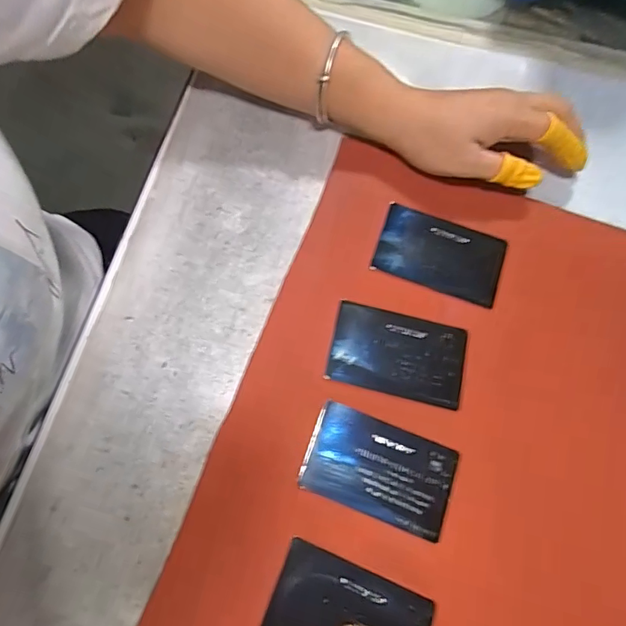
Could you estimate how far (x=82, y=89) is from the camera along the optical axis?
1.149 meters

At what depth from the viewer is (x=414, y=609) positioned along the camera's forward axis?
10.61 inches

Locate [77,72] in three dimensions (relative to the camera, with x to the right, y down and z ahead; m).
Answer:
(-0.608, -0.618, 1.118)

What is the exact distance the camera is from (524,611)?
0.285 m

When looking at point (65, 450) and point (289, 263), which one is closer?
point (65, 450)

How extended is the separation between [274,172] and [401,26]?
7.16 inches

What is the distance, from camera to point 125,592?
25.9cm

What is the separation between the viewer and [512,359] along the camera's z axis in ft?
1.028

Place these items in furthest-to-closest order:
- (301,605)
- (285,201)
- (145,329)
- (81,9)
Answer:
(285,201), (145,329), (301,605), (81,9)

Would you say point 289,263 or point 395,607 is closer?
point 395,607

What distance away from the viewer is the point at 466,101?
317mm

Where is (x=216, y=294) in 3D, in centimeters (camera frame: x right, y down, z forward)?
(-6.7, -1.3, 31.2)

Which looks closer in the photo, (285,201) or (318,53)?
(318,53)

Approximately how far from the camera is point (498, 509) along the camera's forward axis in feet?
0.973

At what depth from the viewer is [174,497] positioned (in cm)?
27.6

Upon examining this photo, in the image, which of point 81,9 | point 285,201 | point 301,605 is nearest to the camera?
point 81,9

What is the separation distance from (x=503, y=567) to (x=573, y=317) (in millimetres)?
159

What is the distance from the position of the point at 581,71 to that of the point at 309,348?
317 millimetres

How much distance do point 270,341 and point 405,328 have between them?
0.087 metres

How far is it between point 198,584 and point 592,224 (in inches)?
13.57

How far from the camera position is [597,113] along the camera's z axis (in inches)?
14.83

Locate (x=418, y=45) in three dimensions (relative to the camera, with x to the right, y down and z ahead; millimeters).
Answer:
(85, -225, 397)

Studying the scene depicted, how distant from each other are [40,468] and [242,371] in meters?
0.135
